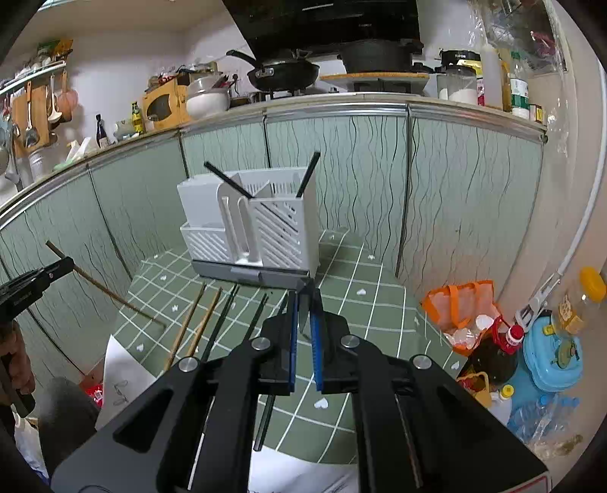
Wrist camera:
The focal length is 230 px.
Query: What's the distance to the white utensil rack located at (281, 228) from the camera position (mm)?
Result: Somewhere near 341 millimetres.
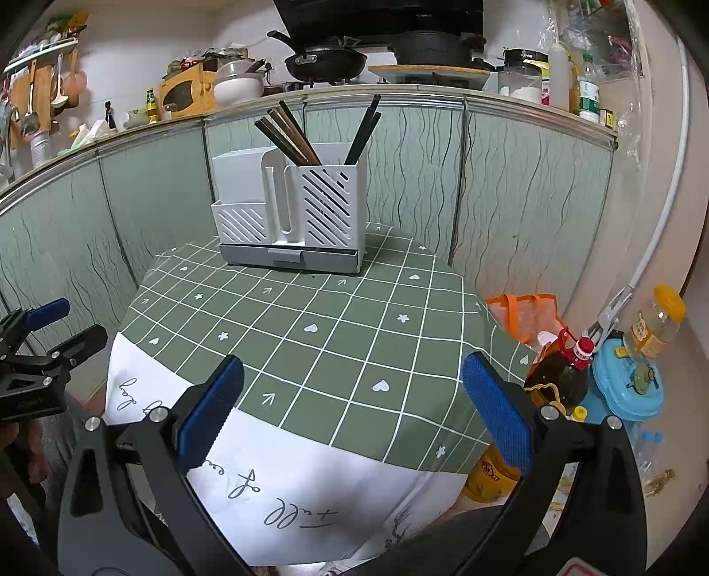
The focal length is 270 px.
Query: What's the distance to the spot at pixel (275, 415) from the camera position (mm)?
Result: Somewhere near 222 millimetres.
